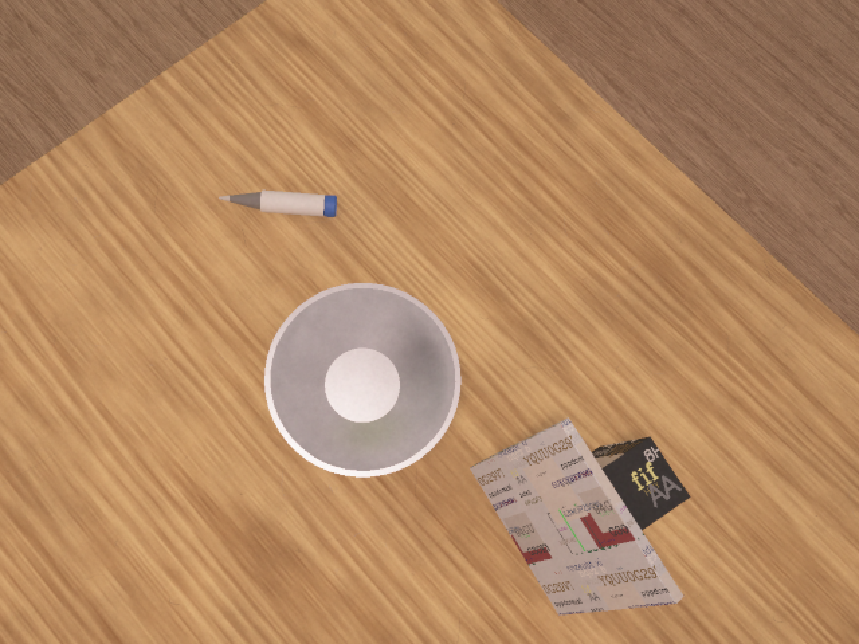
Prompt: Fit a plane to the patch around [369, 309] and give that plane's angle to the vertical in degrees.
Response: 44

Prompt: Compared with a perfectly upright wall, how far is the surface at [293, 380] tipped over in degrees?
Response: 47

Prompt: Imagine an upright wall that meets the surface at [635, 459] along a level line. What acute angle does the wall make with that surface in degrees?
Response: 90

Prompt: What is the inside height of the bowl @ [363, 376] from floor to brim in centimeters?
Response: 3.6

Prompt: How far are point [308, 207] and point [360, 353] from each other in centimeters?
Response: 11.9

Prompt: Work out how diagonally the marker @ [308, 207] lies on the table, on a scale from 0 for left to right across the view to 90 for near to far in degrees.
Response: 2

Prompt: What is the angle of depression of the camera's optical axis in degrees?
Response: 74

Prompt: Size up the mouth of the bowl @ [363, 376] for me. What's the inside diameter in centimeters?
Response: 12.5

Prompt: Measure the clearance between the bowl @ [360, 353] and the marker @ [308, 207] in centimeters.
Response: 7.2

